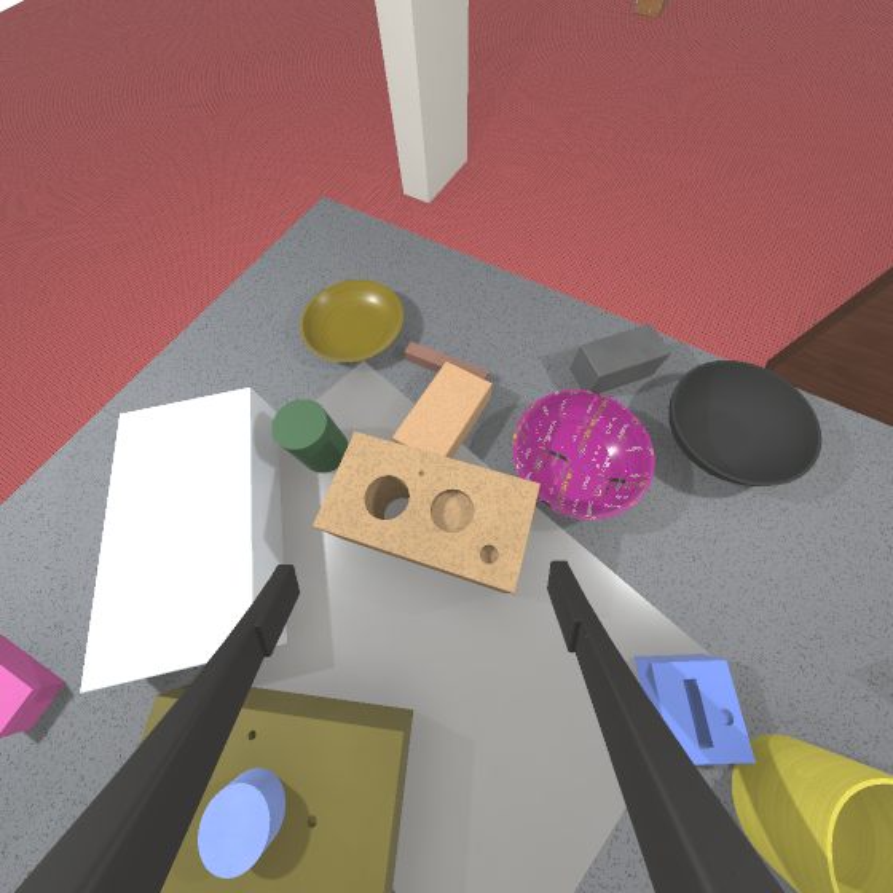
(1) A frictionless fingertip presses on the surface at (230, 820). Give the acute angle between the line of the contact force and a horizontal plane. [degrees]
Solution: 90°
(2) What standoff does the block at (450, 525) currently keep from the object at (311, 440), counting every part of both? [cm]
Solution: 3.0 centimetres
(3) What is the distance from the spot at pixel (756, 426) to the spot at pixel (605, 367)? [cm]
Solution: 16.9 centimetres
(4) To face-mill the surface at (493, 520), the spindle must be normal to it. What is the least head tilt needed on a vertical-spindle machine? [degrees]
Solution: 0°
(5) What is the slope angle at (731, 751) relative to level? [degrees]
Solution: 0°
